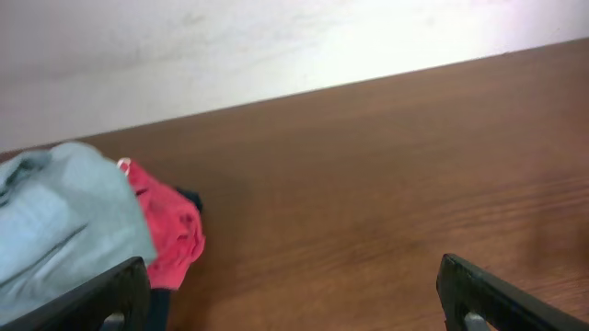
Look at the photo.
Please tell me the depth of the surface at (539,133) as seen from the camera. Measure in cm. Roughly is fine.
41 centimeters
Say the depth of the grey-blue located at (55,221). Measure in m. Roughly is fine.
0.17 meters
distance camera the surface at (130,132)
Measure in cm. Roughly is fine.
57 centimeters
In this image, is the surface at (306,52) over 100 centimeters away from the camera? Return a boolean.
false
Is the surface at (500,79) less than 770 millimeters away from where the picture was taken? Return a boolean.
true
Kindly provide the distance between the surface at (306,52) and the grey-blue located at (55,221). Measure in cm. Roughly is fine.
51 centimeters
